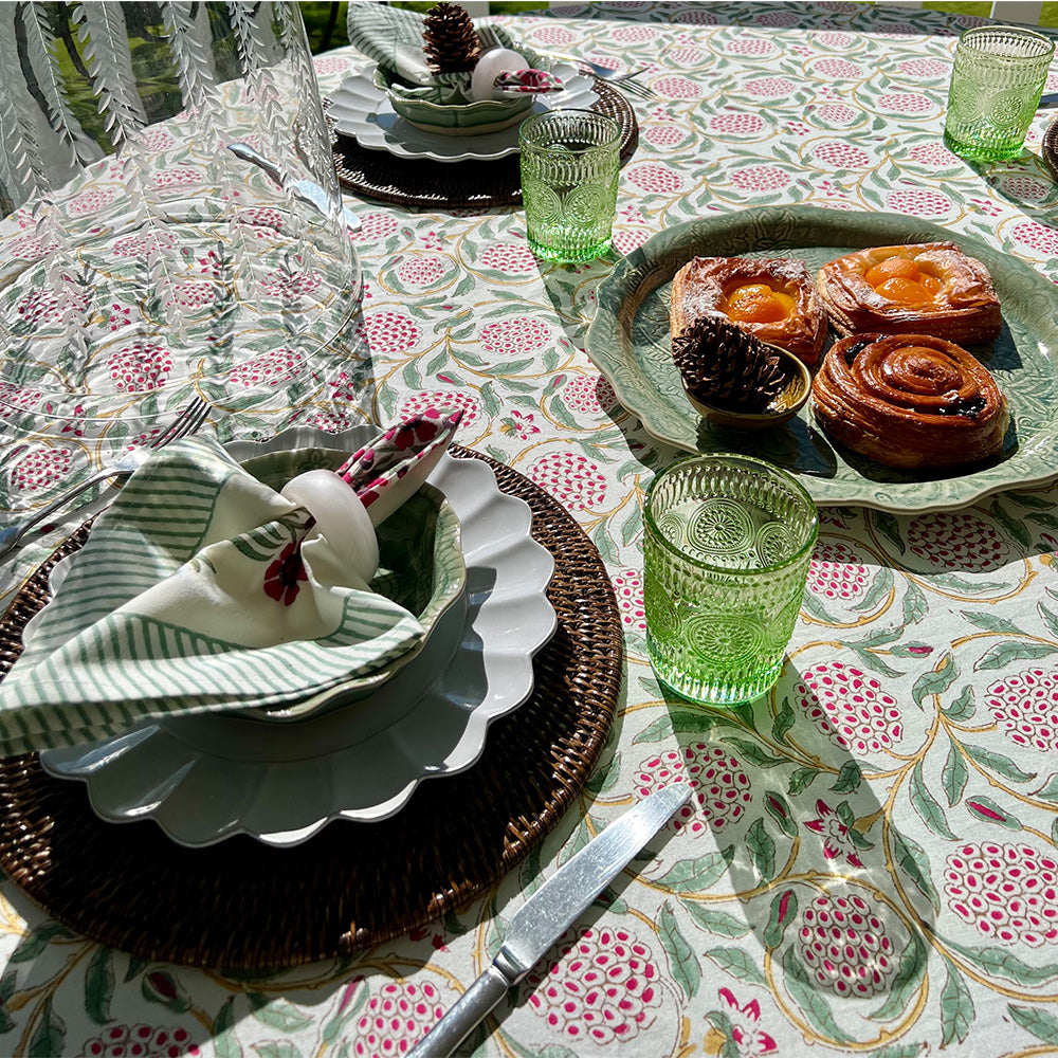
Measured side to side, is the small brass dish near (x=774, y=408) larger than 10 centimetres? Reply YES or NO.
NO
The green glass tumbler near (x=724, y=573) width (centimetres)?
roughly 8.1 centimetres
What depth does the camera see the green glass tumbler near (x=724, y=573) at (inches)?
roughly 27.2 inches
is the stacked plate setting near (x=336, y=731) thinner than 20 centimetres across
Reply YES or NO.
NO
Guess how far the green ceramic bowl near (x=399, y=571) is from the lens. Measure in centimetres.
roughly 75.3 centimetres
